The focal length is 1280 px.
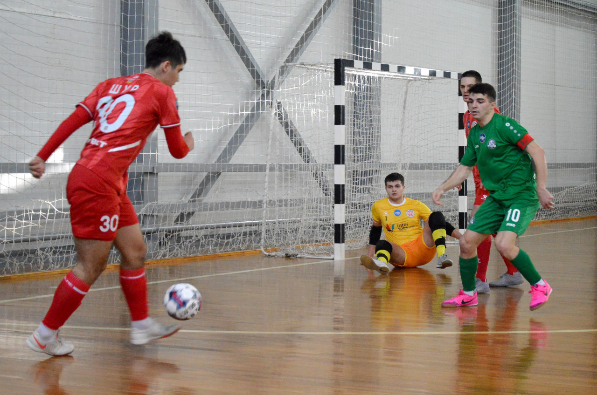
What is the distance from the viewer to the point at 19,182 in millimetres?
11648

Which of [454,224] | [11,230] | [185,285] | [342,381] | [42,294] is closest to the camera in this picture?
[342,381]

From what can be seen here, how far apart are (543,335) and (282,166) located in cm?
845

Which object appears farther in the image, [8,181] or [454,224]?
[454,224]

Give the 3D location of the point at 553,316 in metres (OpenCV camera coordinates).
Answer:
(1.49, 0.70, 7.49)

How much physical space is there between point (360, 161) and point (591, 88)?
11.9 m

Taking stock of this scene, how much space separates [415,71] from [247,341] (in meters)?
7.84

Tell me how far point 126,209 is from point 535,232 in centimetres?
1226

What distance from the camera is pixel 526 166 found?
7574 millimetres

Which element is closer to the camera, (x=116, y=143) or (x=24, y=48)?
(x=116, y=143)

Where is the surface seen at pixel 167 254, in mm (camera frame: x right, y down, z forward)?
(-1296, 561, 12680)

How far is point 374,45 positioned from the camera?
18.0m

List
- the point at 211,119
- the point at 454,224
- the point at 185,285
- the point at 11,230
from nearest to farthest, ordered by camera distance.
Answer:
the point at 185,285, the point at 11,230, the point at 211,119, the point at 454,224

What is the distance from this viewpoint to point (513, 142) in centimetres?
745

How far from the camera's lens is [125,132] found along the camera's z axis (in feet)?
18.2

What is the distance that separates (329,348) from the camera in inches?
237

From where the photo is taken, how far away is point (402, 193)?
11516mm

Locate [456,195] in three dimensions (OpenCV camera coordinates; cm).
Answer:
(240, -3, 1942)

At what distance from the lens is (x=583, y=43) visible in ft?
85.4

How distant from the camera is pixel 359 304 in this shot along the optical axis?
820 cm

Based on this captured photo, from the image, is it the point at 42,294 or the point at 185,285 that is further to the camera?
the point at 42,294

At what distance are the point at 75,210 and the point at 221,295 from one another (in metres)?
3.45

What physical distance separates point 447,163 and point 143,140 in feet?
48.2
